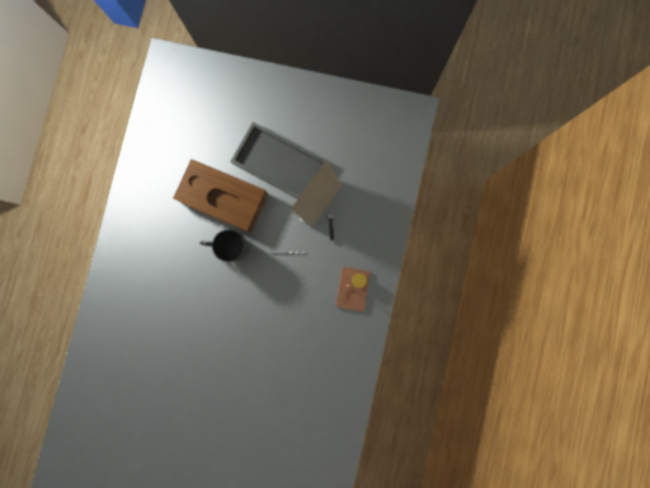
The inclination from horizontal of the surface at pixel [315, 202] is 77°.
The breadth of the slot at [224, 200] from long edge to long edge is 4 cm.
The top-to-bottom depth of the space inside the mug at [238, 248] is 9 cm.
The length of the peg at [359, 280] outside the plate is 3 cm.
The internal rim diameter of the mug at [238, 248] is 7 cm.
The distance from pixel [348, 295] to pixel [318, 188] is 27 cm.
